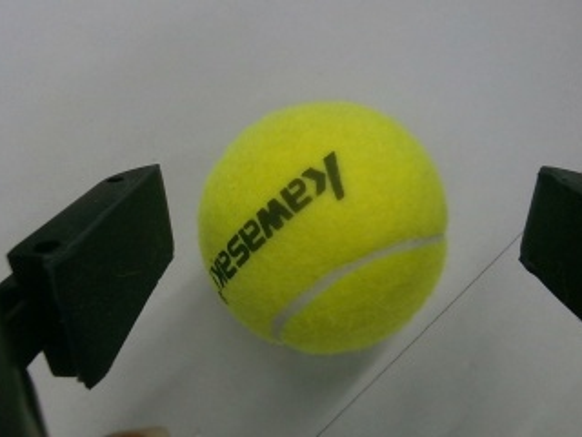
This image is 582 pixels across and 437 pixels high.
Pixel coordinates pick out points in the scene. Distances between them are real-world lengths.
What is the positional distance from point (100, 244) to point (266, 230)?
0.029 m

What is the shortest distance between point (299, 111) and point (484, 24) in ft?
0.440

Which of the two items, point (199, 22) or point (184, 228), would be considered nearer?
point (184, 228)

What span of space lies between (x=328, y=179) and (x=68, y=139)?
0.111 meters

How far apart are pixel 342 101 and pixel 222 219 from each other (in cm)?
9.1

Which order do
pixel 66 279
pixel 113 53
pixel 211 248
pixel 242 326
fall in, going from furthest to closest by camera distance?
pixel 113 53 → pixel 242 326 → pixel 211 248 → pixel 66 279

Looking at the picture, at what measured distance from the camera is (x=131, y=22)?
15.8 cm

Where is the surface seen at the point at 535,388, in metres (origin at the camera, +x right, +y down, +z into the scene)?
(0.084, 0.059, 0.128)

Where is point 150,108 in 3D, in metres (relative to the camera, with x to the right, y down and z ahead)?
(-0.051, -0.040, 0.149)

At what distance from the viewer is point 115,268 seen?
7.5 cm

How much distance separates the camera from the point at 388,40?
0.163 m

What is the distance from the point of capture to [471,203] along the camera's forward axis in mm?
146

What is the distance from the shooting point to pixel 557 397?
0.128 m

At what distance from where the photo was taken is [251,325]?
0.093 metres

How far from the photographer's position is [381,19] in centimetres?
16.6

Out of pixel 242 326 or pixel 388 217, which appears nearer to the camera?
pixel 388 217

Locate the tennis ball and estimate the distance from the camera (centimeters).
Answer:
(324,226), 7.6 centimeters

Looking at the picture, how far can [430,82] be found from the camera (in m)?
0.159
